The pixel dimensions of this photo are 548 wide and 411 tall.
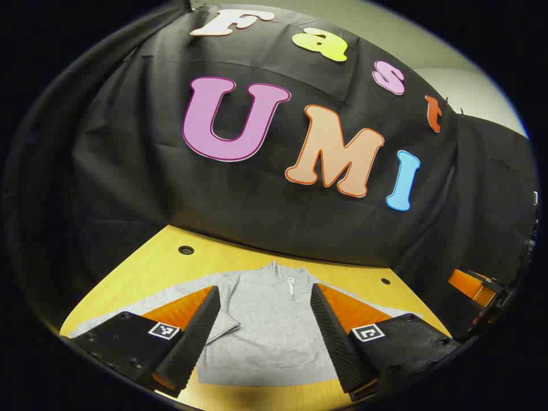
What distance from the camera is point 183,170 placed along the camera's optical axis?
539 mm

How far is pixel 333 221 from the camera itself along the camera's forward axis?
0.641m

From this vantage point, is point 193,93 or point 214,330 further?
point 193,93

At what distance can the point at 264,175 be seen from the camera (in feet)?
1.869

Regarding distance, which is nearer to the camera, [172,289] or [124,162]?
[172,289]

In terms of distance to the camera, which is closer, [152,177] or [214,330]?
[214,330]

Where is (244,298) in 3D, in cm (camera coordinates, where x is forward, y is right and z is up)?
(38.3, -7.1, -25.3)

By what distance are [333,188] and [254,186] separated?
26.9 cm

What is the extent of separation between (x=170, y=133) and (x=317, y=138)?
18.77 inches

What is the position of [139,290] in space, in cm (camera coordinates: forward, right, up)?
(29.0, -30.7, -22.1)

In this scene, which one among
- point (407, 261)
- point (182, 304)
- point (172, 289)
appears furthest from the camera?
point (407, 261)

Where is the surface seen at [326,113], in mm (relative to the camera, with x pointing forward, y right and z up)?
(514, 173, 342)

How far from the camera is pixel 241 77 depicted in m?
0.442

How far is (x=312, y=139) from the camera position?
54.0 cm

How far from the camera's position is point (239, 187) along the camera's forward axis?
1.898 feet

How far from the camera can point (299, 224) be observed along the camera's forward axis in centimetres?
63.5

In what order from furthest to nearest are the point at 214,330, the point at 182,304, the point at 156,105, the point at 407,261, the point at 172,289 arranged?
the point at 407,261, the point at 156,105, the point at 172,289, the point at 214,330, the point at 182,304

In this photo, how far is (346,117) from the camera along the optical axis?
0.526m

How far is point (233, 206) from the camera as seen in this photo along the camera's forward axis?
60.0 centimetres

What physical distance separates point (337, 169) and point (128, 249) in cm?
85.4

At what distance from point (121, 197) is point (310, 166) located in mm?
672

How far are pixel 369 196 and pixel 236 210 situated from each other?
488 millimetres

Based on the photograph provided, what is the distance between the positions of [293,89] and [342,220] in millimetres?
549
